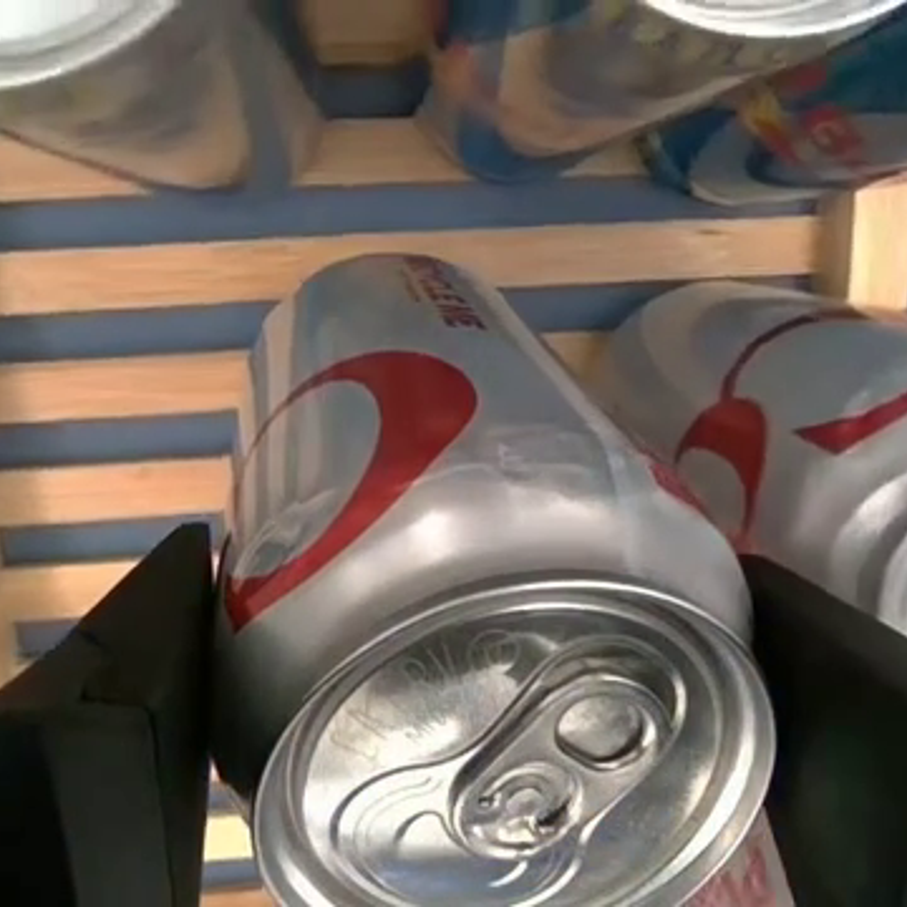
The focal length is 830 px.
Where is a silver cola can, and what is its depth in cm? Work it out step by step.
Pixel: (492, 739)
Edge pixels: (225, 577), (743, 585)
Apparent size = √((743 − 225)² + (585 − 577)²) = 518 px
Actual size ≈ 5.3 cm
Distance = focal length × actual size / apparent size = 830 × 5.3 / 518 = 8.5 cm
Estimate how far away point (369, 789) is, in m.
0.078
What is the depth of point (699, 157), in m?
0.176
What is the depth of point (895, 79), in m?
0.103
